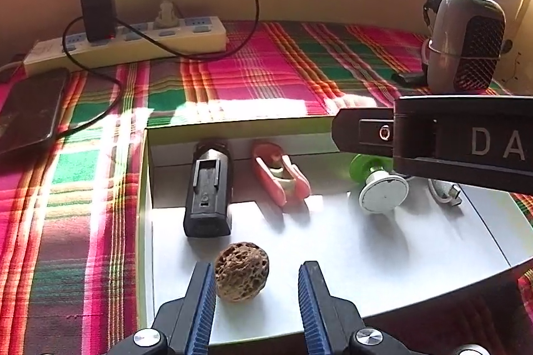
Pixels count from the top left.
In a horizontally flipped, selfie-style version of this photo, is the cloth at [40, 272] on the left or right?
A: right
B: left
A
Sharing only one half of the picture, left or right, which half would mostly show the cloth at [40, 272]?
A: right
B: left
B
